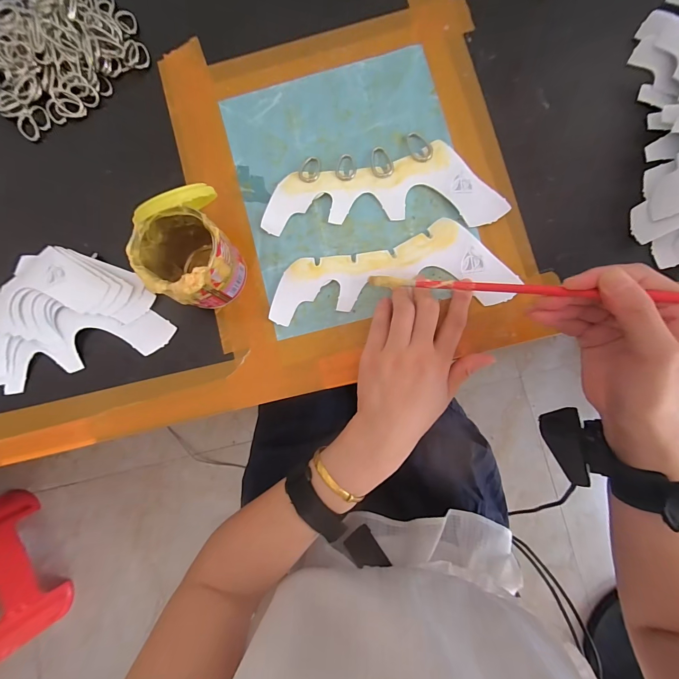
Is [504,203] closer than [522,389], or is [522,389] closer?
[504,203]

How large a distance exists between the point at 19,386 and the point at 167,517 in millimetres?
872

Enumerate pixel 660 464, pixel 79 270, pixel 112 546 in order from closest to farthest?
pixel 660 464
pixel 79 270
pixel 112 546

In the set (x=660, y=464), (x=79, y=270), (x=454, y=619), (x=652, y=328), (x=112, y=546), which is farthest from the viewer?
(x=112, y=546)

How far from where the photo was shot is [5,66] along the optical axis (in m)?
0.331

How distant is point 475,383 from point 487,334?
2.390 feet

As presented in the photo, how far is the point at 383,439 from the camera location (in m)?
0.266

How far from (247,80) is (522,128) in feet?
0.900

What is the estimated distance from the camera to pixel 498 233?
0.996 feet

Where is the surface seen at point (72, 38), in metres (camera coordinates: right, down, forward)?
(-0.262, -0.295, 0.325)

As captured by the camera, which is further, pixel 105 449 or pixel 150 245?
pixel 105 449

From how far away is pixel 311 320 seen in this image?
306mm

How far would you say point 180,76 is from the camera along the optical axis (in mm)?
333

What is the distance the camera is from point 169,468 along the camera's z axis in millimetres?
994

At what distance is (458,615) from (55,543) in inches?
48.48

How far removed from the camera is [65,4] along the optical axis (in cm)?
32.9

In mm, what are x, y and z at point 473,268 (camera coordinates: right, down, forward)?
(121, -64, 299)

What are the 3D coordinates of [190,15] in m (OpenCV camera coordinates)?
(-0.155, -0.337, 0.344)

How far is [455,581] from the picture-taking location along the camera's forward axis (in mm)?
305

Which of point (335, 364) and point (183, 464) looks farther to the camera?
point (183, 464)

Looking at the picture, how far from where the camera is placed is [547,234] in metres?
0.303

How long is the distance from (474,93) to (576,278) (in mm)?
222

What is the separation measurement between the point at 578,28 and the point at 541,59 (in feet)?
0.182
